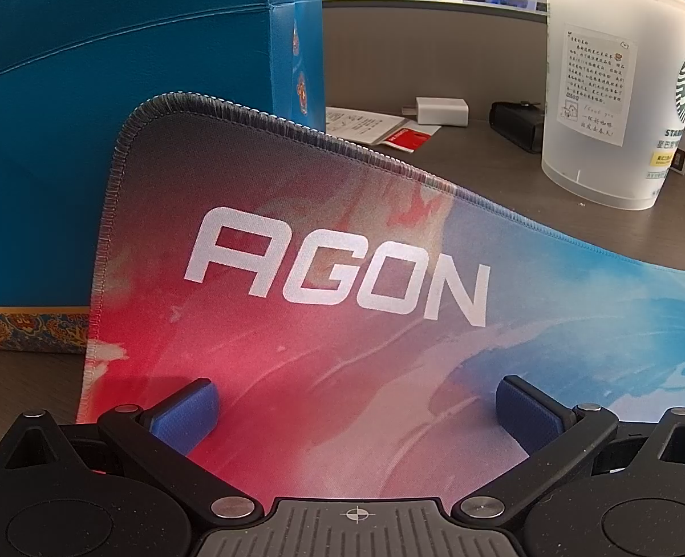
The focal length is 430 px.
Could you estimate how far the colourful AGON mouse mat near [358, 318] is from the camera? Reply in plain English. From where the picture was taken, the colourful AGON mouse mat near [358, 318] is about 17.1 centimeters away.
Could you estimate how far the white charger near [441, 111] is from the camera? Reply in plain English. From where the picture was taken, the white charger near [441, 111] is about 42.0 centimeters away.
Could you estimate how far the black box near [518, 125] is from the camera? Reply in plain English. From where the picture was taken, the black box near [518, 125] is about 37.9 centimeters away.
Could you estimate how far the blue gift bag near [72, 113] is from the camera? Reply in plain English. From where the picture was taken, the blue gift bag near [72, 113] is about 11.0 centimeters away.
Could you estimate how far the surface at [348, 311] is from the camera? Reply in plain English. From where the picture was taken, the surface at [348, 311] is about 16.8 centimeters away.
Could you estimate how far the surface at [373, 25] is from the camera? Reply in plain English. From where the picture was taken, the surface at [373, 25] is about 41.0 centimeters away.
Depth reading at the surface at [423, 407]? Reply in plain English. As far as I can tell, the surface at [423, 407] is 15.6 centimeters from the camera.
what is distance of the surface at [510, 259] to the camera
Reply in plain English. Along the camera's viewing axis, the surface at [510, 259] is 19.2 centimeters out.
